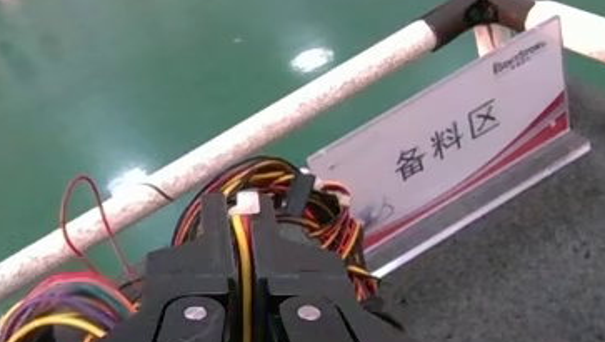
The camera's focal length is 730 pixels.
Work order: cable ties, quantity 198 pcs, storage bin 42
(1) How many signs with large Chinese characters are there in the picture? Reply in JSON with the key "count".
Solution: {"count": 1}
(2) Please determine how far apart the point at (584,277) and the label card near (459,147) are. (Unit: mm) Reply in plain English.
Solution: The distance is about 117 millimeters.
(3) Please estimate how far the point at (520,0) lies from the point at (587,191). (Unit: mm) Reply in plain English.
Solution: That's roughly 162 millimeters.
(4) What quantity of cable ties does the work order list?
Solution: 198 pcs
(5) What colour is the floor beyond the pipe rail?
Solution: The floor is green.
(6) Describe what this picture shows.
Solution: A black gripper with bundles of coloured wires is near a white sign with Chinese characters, which stands on a dark grey surface beside a white pipe rail, with a shiny green floor beyond.
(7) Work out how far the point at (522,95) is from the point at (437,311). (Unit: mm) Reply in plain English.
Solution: approx 163 millimeters
